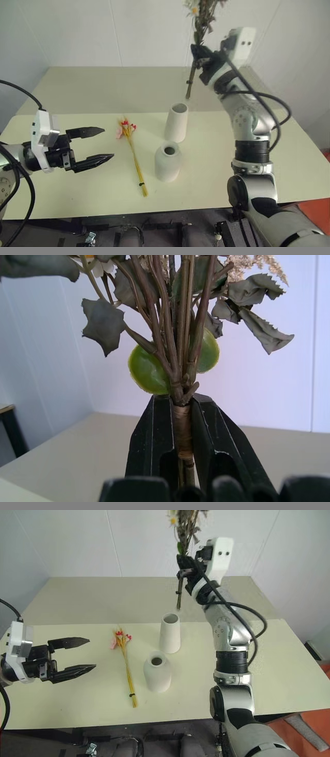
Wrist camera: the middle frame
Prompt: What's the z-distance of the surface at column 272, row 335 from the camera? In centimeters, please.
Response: Looks like 10.3 cm.

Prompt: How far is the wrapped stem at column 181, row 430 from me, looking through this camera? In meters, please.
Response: About 0.090 m from the camera.

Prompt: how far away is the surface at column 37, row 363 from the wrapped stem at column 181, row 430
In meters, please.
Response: It's about 1.022 m.

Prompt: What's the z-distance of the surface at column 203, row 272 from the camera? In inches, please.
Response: The camera is 3.5 in from the surface at column 203, row 272.

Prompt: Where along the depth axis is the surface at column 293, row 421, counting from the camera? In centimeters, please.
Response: Maybe 50.8 cm.

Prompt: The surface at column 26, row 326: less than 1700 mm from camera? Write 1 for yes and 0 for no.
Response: 1

